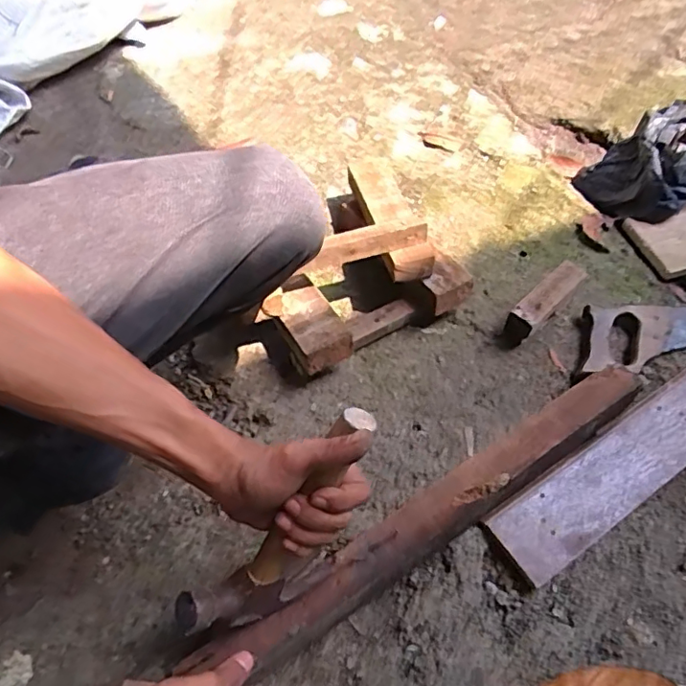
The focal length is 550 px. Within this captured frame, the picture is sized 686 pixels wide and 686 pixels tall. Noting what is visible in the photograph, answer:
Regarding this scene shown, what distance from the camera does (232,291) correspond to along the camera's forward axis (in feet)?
1.49

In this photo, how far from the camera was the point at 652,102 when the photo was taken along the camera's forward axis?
1.02 meters

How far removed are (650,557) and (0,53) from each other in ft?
3.97

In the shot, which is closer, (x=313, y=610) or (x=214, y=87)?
(x=313, y=610)

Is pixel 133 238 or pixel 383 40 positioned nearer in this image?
pixel 133 238

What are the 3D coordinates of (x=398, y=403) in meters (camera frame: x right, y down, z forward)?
(0.066, 0.073, 0.652)

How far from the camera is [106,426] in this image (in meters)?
0.37

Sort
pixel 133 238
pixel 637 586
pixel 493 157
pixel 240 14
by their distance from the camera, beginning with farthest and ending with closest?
pixel 240 14, pixel 493 157, pixel 637 586, pixel 133 238

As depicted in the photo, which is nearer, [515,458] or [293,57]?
[515,458]

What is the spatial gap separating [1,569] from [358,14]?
1.16m

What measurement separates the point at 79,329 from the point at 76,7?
3.544ft

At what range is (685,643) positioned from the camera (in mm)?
518

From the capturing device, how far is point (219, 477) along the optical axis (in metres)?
0.39

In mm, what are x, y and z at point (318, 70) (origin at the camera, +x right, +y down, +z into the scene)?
(-45, -509, 1039)

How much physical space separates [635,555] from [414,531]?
9.74 inches

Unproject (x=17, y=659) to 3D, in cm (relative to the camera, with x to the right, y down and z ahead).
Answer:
(-29.7, 29.0, 51.0)

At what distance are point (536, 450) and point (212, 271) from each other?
1.189 ft

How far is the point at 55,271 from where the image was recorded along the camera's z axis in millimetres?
404

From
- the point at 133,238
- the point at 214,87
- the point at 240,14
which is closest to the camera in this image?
the point at 133,238

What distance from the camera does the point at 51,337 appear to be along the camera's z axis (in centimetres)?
35.2

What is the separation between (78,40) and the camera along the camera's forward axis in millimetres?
1032

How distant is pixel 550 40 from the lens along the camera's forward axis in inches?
43.48

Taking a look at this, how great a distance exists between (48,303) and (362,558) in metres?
0.34
